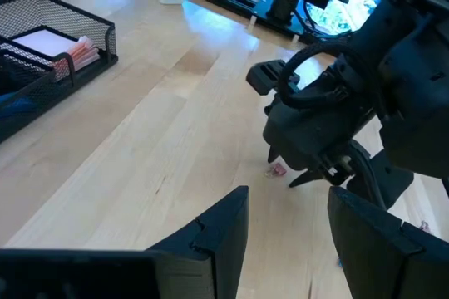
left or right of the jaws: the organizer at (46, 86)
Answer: left
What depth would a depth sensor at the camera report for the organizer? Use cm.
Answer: about 26.6 cm
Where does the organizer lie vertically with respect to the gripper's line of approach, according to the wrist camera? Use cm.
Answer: 2.6 cm up
